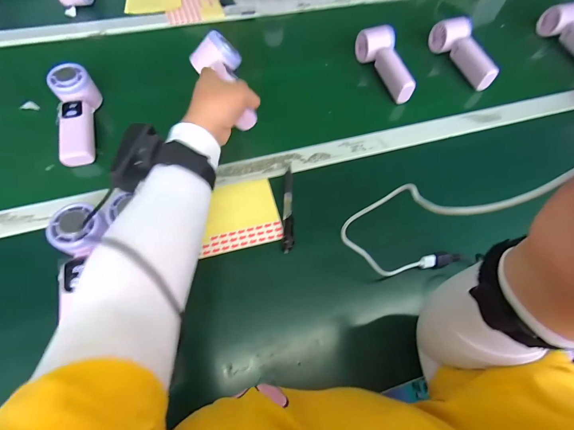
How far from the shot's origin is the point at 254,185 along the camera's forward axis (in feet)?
1.391

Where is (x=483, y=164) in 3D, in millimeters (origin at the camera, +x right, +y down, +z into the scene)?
(260, -67, 384)

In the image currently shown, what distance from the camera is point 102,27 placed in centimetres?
61.0

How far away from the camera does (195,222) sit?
28.5 cm

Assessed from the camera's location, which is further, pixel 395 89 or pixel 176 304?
pixel 395 89

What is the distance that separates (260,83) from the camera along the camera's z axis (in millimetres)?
853

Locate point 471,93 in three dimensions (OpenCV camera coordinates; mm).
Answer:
(365, -240, 574)

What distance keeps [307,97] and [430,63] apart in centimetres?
33.2

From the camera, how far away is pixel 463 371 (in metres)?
0.237

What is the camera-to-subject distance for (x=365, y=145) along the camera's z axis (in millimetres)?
469

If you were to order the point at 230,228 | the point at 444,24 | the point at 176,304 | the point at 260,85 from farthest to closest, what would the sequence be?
the point at 260,85 → the point at 444,24 → the point at 230,228 → the point at 176,304

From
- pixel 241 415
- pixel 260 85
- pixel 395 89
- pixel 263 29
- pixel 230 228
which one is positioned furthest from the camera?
pixel 260 85

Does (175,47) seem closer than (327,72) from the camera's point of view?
Yes

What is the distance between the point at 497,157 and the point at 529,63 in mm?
593

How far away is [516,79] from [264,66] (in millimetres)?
688

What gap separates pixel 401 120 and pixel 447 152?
1.028 feet

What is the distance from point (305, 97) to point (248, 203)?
55.5 cm

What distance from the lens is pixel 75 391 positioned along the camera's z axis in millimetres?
153

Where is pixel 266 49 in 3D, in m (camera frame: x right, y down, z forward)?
(-0.056, -0.456, 0.799)

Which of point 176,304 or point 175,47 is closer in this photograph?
point 176,304

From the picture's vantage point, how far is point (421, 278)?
382mm

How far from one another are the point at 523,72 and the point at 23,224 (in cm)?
110.0

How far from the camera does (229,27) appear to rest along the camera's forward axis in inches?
29.19
